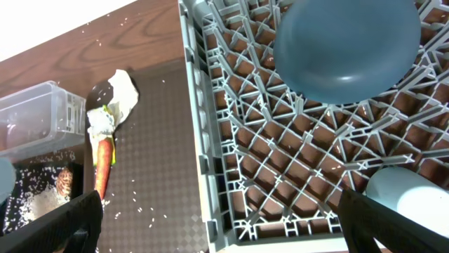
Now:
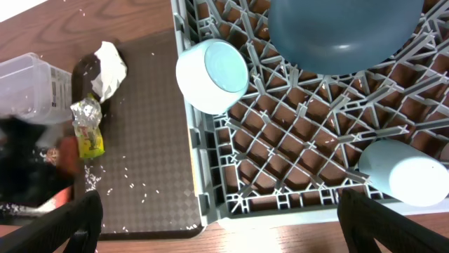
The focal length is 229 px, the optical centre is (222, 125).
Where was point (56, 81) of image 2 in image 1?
[72, 106]
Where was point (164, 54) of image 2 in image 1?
[174, 81]
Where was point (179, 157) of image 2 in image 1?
[187, 182]
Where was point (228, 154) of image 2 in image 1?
[235, 180]
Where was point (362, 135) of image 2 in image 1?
[368, 163]
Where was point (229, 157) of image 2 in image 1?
[237, 182]
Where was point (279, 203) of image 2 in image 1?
[287, 230]
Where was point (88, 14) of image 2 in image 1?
[104, 44]
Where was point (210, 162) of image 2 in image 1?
[218, 188]
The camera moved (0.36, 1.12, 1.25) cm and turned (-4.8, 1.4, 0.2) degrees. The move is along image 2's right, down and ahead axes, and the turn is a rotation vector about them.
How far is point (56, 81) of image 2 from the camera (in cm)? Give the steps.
Match in image 1: (72, 106)
Lens distortion: small
Without the rotation = (72, 106) rotated by (4.8, -1.4, -0.2) degrees = (62, 87)
Disparity in x = 62 - 56 = 6 px, too small to triangulate
Estimated depth ~ 48.9 cm
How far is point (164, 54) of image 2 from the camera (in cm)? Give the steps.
Match in image 1: (174, 81)
Lens distortion: small
Without the rotation = (174, 81) rotated by (4.8, -1.4, -0.2) degrees = (167, 61)
Disparity in y = 61 - 54 = 7 px, too small to triangulate
Estimated depth ~ 47.6 cm
